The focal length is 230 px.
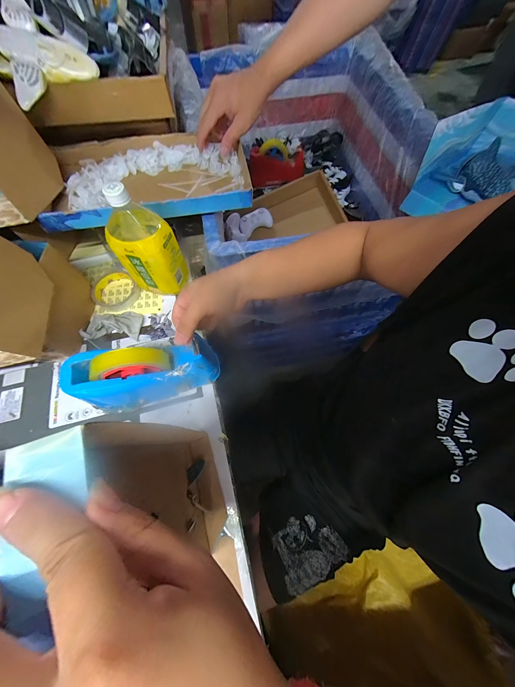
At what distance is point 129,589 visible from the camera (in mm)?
78

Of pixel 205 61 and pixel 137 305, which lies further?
pixel 205 61

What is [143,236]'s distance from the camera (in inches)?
16.47

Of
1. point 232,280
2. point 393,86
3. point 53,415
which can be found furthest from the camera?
point 393,86

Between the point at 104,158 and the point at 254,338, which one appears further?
the point at 254,338

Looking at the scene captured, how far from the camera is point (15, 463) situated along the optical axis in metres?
0.108

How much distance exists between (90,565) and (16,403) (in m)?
0.469

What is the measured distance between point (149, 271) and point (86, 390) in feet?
0.708

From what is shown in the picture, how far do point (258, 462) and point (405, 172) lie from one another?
884mm

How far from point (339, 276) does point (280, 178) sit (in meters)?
0.746

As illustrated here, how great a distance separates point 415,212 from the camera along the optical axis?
0.457m

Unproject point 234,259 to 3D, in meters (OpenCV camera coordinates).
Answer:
(-0.042, -0.152, 0.409)

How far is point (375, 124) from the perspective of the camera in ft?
2.320

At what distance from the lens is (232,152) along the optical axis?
1.547 ft

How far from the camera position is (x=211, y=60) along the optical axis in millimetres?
714

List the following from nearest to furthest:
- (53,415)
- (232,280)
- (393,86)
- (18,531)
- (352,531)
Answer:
(18,531)
(232,280)
(53,415)
(352,531)
(393,86)

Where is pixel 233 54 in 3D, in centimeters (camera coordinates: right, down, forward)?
(-7.6, -91.2, 71.5)

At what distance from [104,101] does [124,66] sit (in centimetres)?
6.9

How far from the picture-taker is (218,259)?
1.329 feet

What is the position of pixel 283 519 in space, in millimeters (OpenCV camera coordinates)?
(57, 392, 504)

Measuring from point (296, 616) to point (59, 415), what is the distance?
777mm

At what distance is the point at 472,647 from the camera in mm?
479

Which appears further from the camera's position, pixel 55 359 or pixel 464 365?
pixel 55 359
